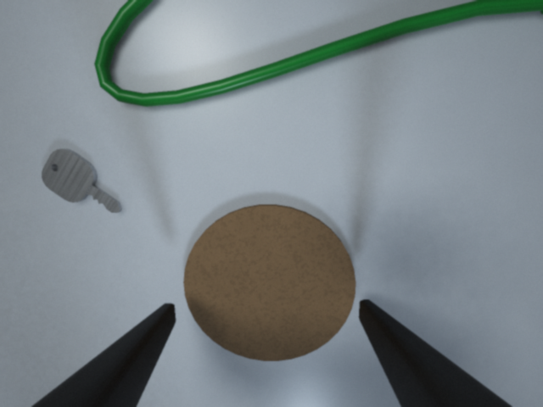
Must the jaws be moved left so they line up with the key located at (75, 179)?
Yes.
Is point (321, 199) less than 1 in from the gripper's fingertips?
No.
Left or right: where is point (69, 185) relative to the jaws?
left
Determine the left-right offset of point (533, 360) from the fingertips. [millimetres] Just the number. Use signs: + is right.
165
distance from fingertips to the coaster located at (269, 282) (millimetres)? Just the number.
18
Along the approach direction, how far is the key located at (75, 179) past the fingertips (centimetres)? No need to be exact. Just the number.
2
